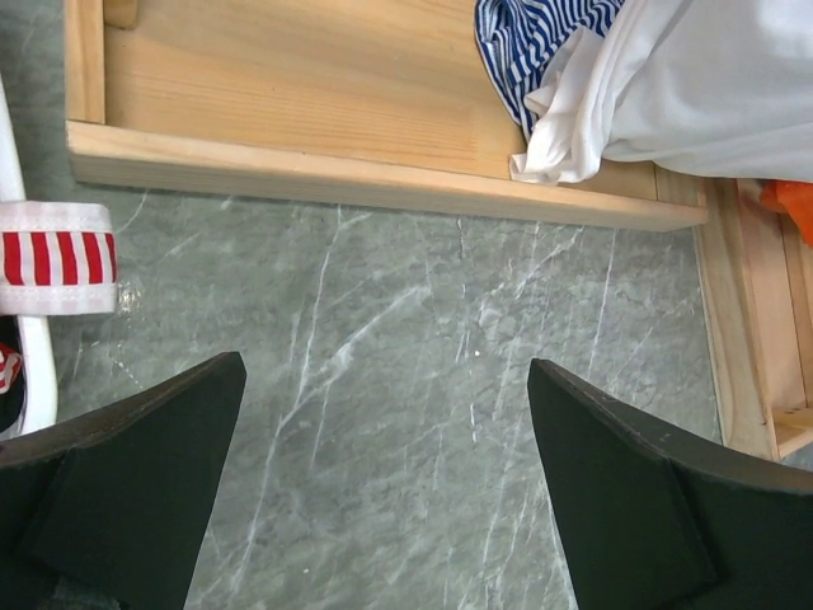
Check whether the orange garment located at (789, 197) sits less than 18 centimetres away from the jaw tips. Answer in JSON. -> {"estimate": false}
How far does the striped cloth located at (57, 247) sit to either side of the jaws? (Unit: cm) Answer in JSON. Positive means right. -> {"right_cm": -13.3}
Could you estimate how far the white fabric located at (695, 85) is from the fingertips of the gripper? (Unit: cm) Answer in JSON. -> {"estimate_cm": 32.3}
